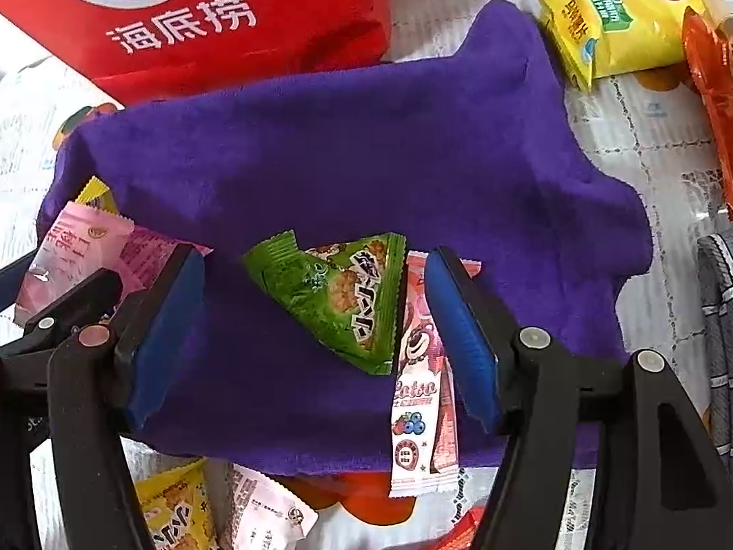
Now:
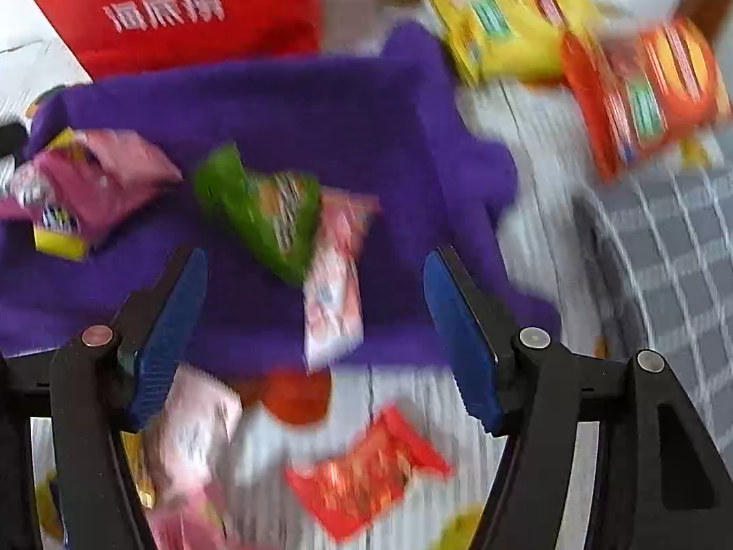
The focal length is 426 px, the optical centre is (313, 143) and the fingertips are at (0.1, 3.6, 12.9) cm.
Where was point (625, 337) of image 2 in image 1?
[730, 405]
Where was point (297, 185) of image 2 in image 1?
[377, 259]
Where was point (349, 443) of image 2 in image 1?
[433, 537]
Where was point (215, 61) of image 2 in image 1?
[259, 79]
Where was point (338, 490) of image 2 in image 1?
out of view
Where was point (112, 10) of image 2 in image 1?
[115, 33]
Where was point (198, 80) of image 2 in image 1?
[238, 105]
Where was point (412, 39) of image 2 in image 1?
[504, 27]
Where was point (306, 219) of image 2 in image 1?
[389, 298]
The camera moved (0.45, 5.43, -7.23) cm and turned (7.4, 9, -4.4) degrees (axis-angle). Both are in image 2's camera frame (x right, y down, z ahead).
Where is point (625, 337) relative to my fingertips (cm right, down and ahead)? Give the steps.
Same point in image 1: (730, 405)
Lens distortion: too large to triangulate
Depth ≈ 18.0 cm
Right of the camera ≈ 18.3 cm
Down from the camera ≈ 11.3 cm
Offset = (right, down, depth) - fingertips = (18.3, 11.3, 18.0) - (0.1, 3.6, 12.9) = (18.2, 7.7, 5.1) cm
Would the fingertips close on that exact spot? no
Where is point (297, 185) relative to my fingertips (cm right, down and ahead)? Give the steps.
Same point in image 1: (377, 259)
Lens distortion: small
Without the rotation = (377, 259) rotated by (-7.4, -9, 4.4) degrees = (299, 321)
Parallax in y = 321 - 185 = 136 px
Pixels from centre = 321 - 143 = 178 px
Depth = (focal length · move down - pixels from centre · move ahead) / parallax = (426 · 5.43 - 178 · (-7.23)) / 136 = (2313.18 - (-1286.94)) / 136 = 3600.12 / 136 = 26.5 cm
Right of the camera = (x - centre x) · depth / focal length = (297 - 313) · 26.5 / 426 = -1.0 cm
Down from the camera = (y - centre y) · depth / focal length = (185 - 143) · 26.5 / 426 = 2.6 cm
Offset = (right, down, depth) - fingertips = (-1.0, 2.6, 26.5) - (0.1, 3.6, 12.9) = (-1.1, -1.0, 13.6) cm
Would the fingertips close on that exact spot? no
